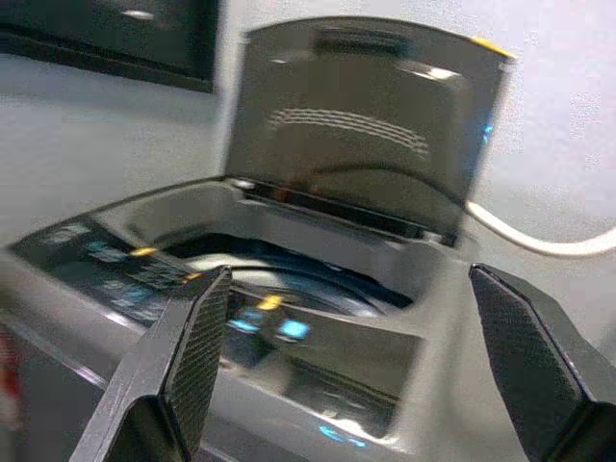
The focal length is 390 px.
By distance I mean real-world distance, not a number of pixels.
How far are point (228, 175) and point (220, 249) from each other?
0.131 metres

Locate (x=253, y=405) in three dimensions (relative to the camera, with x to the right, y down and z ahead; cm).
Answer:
(-3.2, 10.3, 22.2)

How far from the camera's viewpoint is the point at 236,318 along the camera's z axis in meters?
0.285

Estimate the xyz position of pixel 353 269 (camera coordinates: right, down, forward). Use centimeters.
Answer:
(6.6, 6.3, 56.8)

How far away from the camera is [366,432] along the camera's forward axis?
0.673 feet

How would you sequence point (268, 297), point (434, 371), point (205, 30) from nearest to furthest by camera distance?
1. point (434, 371)
2. point (268, 297)
3. point (205, 30)

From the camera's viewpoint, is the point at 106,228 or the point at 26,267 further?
the point at 106,228

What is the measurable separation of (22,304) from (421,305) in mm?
351

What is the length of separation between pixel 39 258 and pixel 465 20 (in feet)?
2.242

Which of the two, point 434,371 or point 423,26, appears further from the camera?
point 423,26

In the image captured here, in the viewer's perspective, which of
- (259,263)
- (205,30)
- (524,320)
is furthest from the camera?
(205,30)

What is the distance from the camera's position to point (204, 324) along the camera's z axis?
0.280 feet

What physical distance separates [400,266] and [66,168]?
520 millimetres

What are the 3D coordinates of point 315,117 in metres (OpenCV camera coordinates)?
(0.010, -0.168, 0.600)

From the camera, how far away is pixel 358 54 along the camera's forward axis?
0.554 metres

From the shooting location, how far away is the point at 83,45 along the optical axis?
0.585m

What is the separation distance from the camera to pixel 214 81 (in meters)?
0.821

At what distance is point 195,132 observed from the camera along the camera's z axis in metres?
0.823

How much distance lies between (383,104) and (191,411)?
53.4cm

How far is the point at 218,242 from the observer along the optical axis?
2.159 feet

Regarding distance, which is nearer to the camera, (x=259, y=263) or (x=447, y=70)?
(x=447, y=70)

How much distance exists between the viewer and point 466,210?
0.520 m

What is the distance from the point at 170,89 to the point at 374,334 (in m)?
0.654
